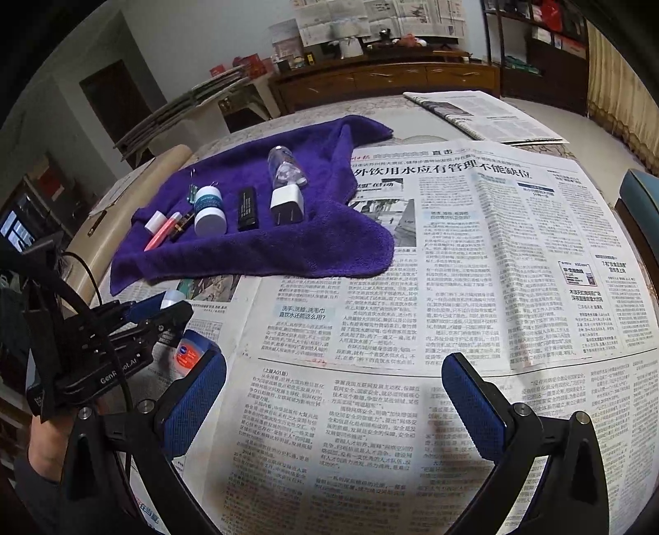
Input: For this image, is point (344, 432) less than 7.8 cm away from the camera?
Output: no
Input: How far is point (322, 289) from me, looking through this camera? (Unit: centimeters)
Output: 18.8 cm
Input: If I'm looking through this camera, how far away is point (181, 119)? (Unit: centimeters)
Output: 103.1 cm
Input: Relative to the camera, is point (185, 366) farther off than point (172, 100)?
Output: no
Input: closer one? point (206, 211) / point (218, 398)
Output: point (218, 398)
Input: How far is point (172, 100) away from point (185, 366)? (Unit: centimeters)
Output: 150.6 cm
Input: How far apart are point (181, 119) and point (344, 432) in real space, point to point? (Unit: centimeters)
Output: 161.2 cm
Input: how far point (206, 211) from point (218, 398)
(Unit: centimeters)
Output: 18.1 cm
